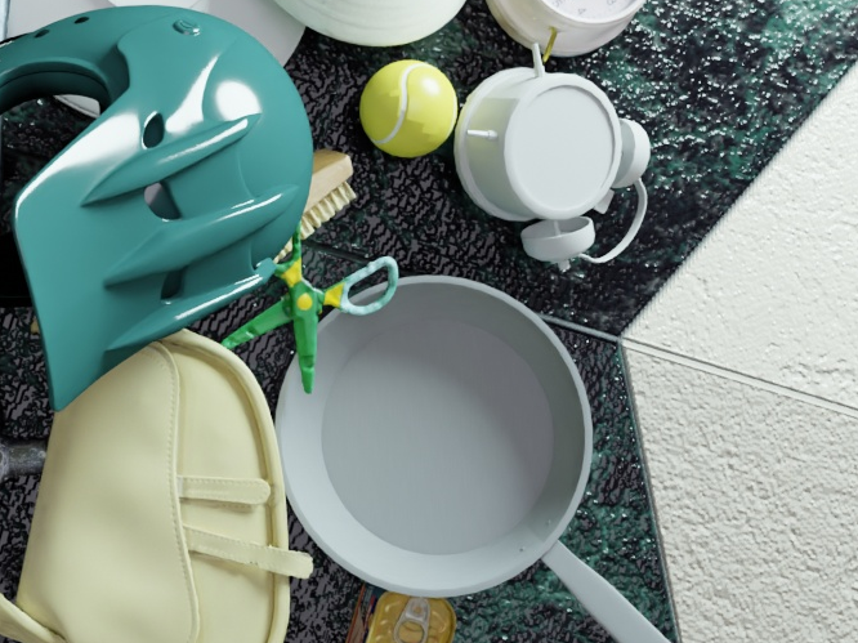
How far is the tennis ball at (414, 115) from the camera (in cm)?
79.8
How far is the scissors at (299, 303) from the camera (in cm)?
76.4
